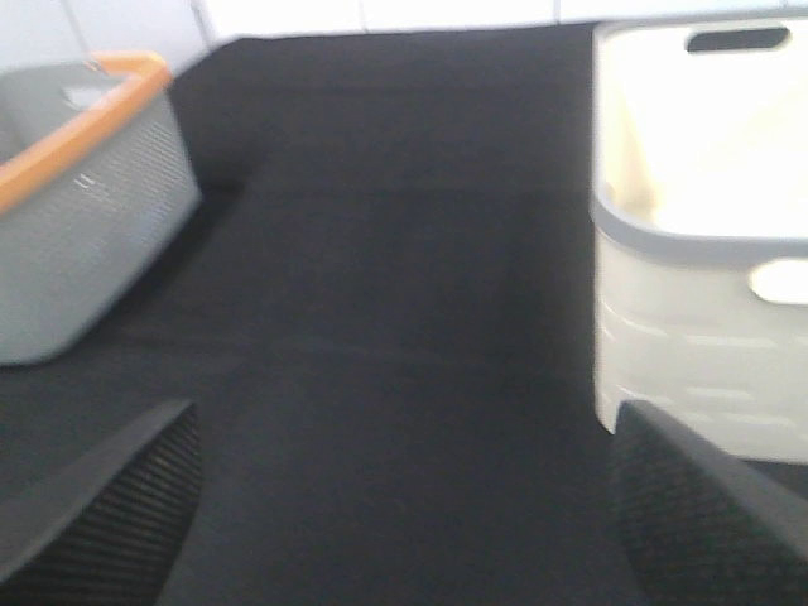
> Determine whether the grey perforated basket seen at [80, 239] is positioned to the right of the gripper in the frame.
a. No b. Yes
a
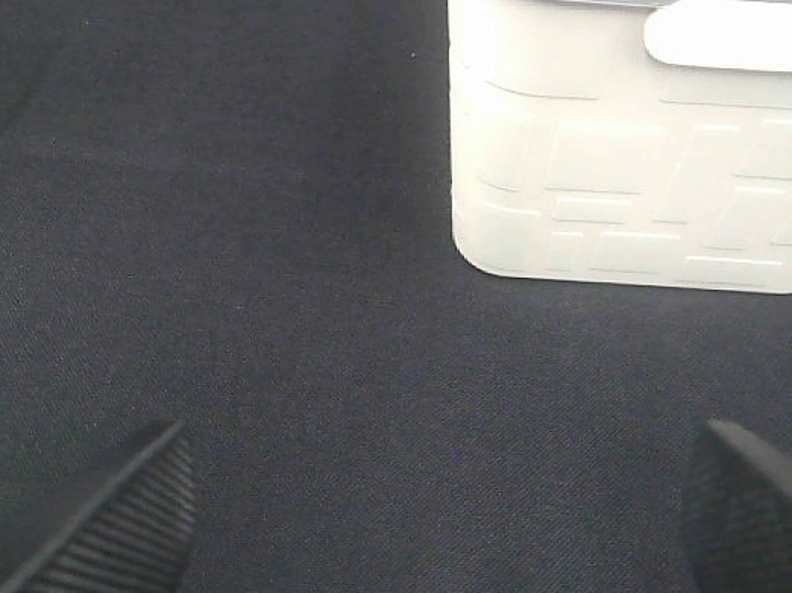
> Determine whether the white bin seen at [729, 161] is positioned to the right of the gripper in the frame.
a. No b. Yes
b
